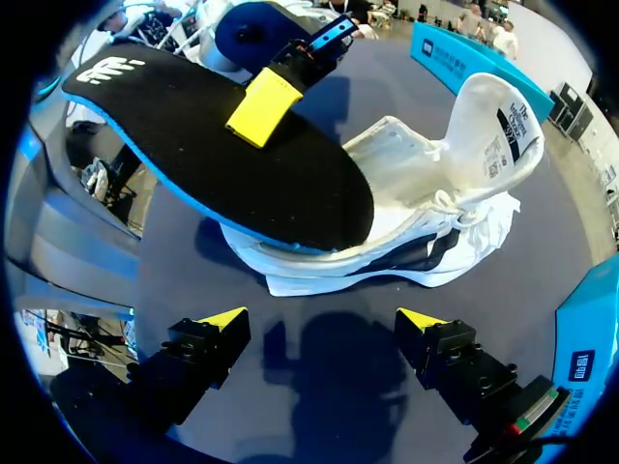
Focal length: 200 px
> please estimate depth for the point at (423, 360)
7.5 centimeters
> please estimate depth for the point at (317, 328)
17.8 centimeters
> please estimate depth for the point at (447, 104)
29.4 centimeters
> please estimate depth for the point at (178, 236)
22.6 centimeters
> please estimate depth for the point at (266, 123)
8.3 centimeters
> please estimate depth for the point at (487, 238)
13.6 centimeters
